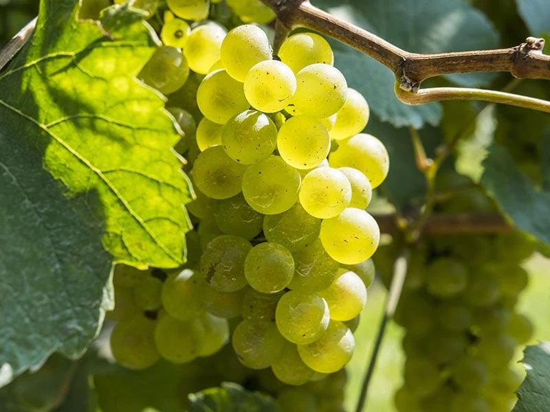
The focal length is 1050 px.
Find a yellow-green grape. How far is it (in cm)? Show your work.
Pixel: (271, 185)
Endpoints: (243, 190), (300, 181)
Size in the image = √((300 − 243)² + (190 − 181)²) = 58 px
Physical size ≈ 1.5 cm
Distance = focal length × physical size ÷ size in the image = 1050 × 1.5 ÷ 58 = 27.2 cm
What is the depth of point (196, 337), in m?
0.320
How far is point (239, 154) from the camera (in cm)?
27.2
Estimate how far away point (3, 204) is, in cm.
26.9
